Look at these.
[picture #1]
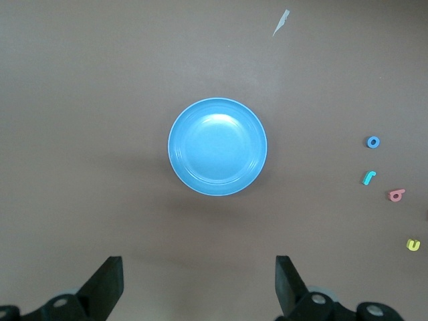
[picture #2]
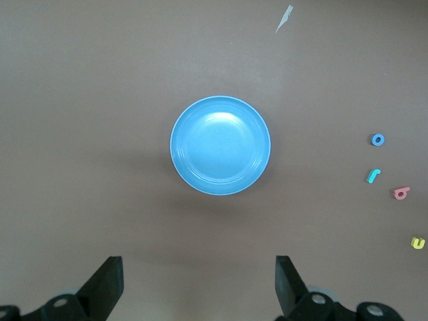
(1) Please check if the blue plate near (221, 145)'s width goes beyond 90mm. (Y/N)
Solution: Y.
